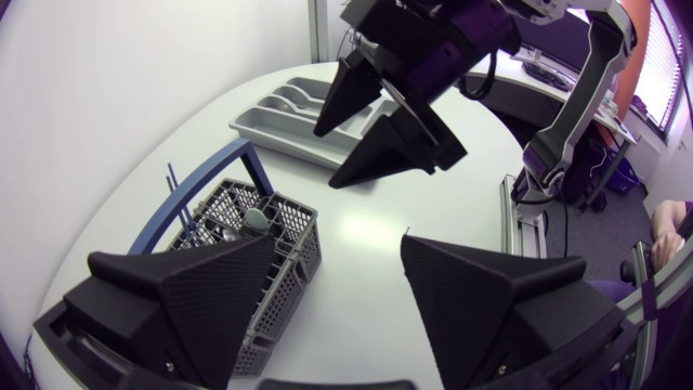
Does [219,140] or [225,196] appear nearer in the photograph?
[225,196]

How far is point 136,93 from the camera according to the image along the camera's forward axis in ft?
1.563

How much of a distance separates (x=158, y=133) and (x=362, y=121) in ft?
1.972

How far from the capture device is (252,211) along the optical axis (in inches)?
9.37

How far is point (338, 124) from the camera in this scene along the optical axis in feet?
0.799

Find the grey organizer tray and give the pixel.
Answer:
[255, 121]

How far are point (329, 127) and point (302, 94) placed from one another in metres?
0.447

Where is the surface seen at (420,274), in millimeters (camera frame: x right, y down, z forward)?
(32, 37, 84)

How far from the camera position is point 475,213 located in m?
0.400

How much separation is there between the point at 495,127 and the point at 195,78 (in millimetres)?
941

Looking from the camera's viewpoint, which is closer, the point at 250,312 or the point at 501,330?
the point at 501,330

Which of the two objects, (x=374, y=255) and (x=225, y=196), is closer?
(x=225, y=196)

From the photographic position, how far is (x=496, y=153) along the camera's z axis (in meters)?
0.516

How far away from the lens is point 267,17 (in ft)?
2.820

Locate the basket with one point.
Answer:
(233, 233)

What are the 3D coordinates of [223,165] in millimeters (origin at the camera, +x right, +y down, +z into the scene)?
(-100, -10, 201)

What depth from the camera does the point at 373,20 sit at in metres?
0.118

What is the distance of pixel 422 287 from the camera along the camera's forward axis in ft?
0.269

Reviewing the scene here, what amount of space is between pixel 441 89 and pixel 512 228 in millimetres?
315
